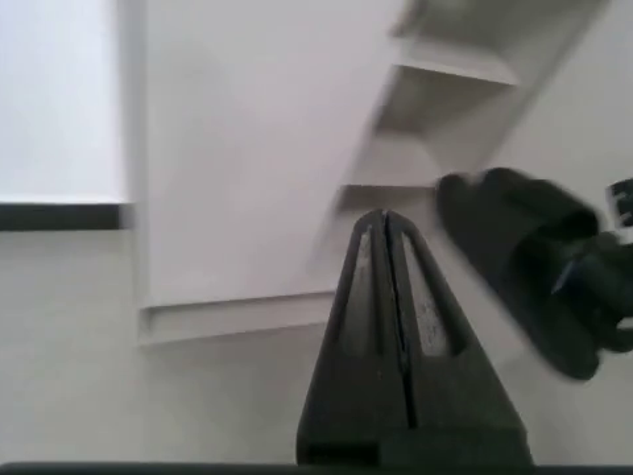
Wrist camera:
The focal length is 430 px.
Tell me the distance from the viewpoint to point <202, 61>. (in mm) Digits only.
315
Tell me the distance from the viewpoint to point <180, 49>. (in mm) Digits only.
302
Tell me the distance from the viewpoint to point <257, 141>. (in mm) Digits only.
390
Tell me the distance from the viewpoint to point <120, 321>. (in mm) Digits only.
734
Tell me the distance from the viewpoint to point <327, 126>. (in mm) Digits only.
396
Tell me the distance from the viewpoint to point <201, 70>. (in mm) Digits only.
320
